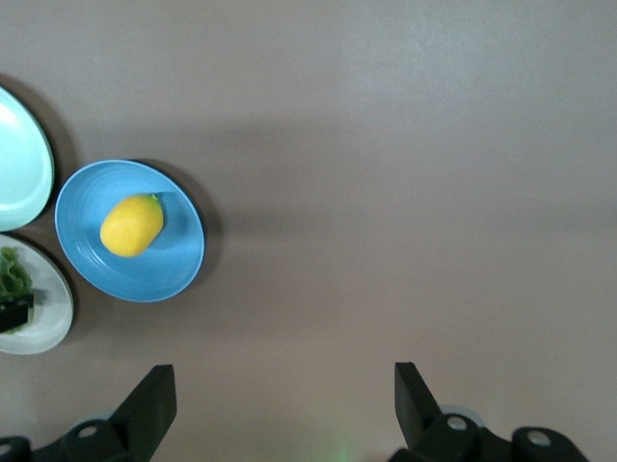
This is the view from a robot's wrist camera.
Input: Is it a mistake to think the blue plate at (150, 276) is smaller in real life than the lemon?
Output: yes
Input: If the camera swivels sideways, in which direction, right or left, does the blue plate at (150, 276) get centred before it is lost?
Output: left
